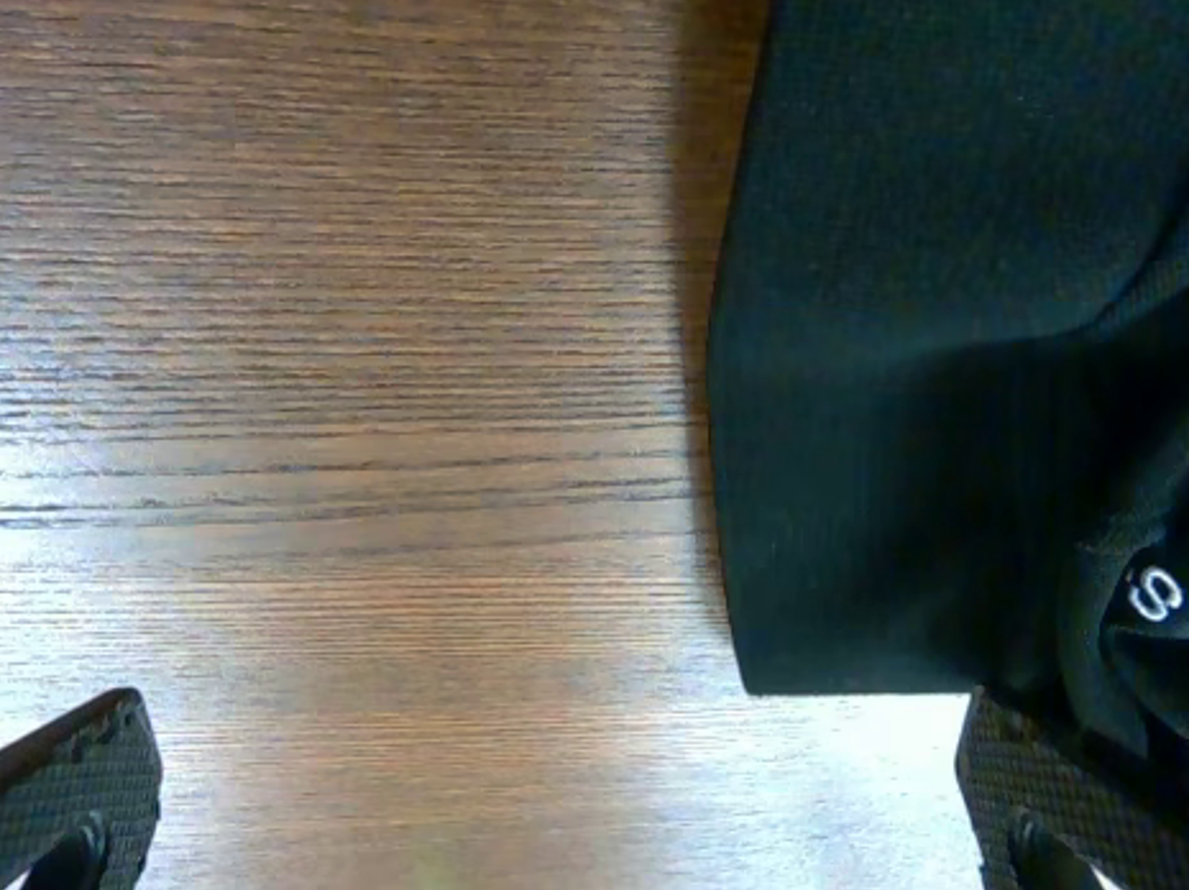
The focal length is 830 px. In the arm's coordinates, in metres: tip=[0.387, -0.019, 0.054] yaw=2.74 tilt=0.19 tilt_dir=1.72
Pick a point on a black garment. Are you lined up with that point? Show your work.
Black garment: pixel (1049, 315)
Spot straight below the gripper: (526, 419)
Offset right in the image ≈ 0.086 m
Offset up in the image ≈ 0.021 m
Image right, in the arm's axes = (cos(yaw), sin(yaw)) = (cos(2.74), sin(2.74)) = (-0.920, 0.391)
Image up, in the arm's axes = (-sin(yaw), cos(yaw)) = (-0.391, -0.920)
Move = offset right × image right + offset up × image up = 0.086 × (-0.920, 0.391) + 0.021 × (-0.391, -0.920) = (-0.087, 0.014) m
Target = tip + move = (0.387, -0.019) + (-0.087, 0.014) = (0.300, -0.005) m
Length of the move = √((-0.087)² + 0.014²) = 0.088 m
Lined up (within 0.02 m)? 0.088 ≥ 0.02, so no
